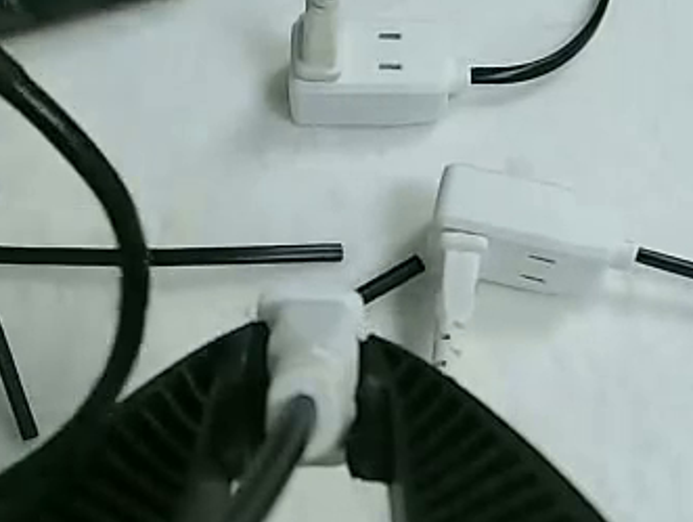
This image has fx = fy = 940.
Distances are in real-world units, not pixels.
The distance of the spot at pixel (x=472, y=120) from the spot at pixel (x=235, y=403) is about 20.2 centimetres.
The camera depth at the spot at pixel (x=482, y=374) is 26.3 centimetres.
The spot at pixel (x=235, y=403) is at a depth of 12.1 centimetres.
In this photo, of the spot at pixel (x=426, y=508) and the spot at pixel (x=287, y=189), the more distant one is the spot at pixel (x=287, y=189).
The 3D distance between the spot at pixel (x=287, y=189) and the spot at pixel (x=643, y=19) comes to 13.9 centimetres.
